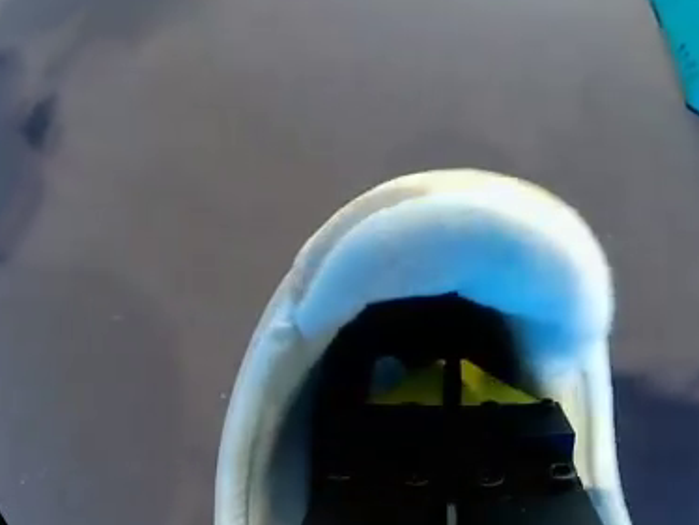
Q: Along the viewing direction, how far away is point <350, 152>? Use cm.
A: 18.3 cm
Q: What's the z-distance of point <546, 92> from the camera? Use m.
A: 0.203 m
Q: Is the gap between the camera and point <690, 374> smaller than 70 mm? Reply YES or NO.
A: NO
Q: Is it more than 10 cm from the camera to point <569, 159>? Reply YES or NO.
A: YES
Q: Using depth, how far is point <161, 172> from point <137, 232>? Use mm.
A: 32 mm
